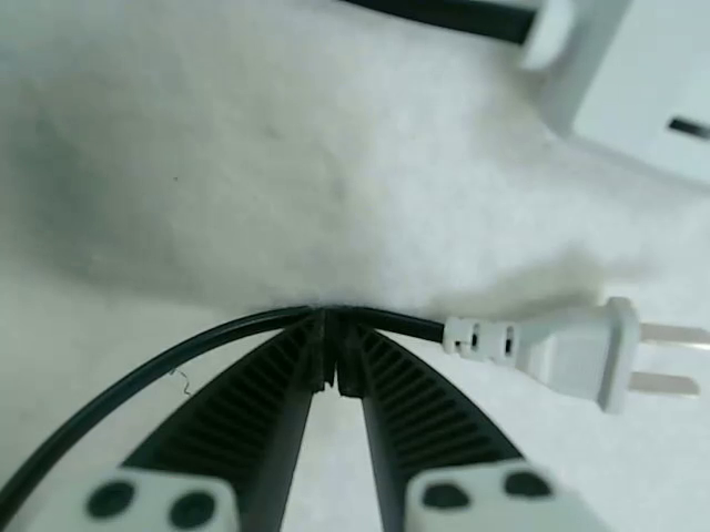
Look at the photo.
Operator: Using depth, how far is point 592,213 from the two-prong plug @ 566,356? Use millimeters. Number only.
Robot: 38
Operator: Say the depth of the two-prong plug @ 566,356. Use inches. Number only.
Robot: 5.1
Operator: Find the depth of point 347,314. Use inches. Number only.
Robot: 5.7
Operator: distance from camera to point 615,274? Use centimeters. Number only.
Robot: 14.0
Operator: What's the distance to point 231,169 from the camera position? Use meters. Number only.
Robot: 0.127
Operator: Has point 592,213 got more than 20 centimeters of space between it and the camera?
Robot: nope
